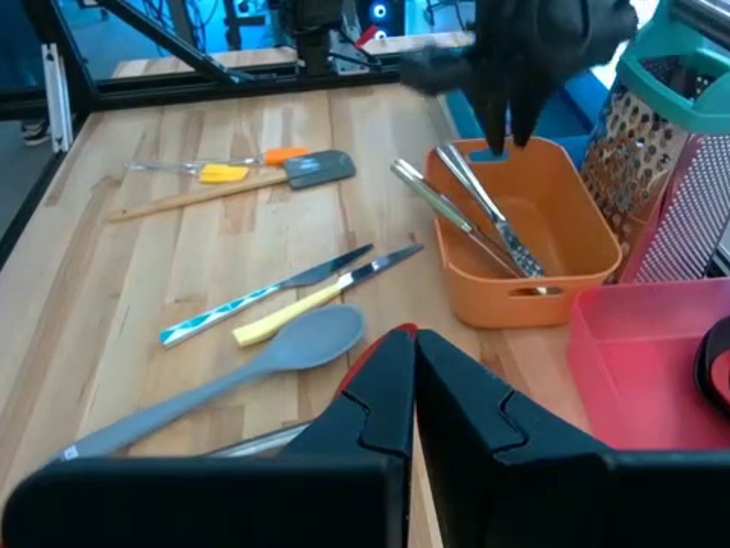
The spot at (587, 192) appears at a camera distance of 17.6 inches.
The camera depth at the spot at (578, 87) is 27.2 inches.
Checking the spot at (463, 426) against the spot at (636, 422), the farther from the camera turns out to be the spot at (636, 422).
